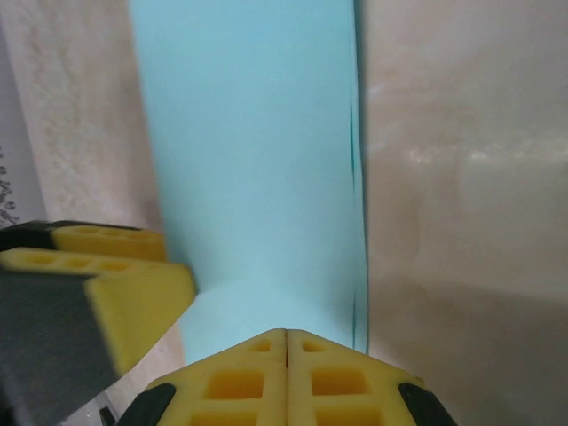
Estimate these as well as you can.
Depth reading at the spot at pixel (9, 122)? Maybe 21.9 inches.
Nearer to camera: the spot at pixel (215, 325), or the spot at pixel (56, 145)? The spot at pixel (215, 325) is nearer the lens.
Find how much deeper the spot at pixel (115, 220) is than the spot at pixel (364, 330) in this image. About 6.5 inches further away.
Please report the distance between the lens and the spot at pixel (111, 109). I'd say 8.6 inches.
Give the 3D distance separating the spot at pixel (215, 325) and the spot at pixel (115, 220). Best guess: 6.1 inches.
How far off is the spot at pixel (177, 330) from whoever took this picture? Roughly 8.3 inches.
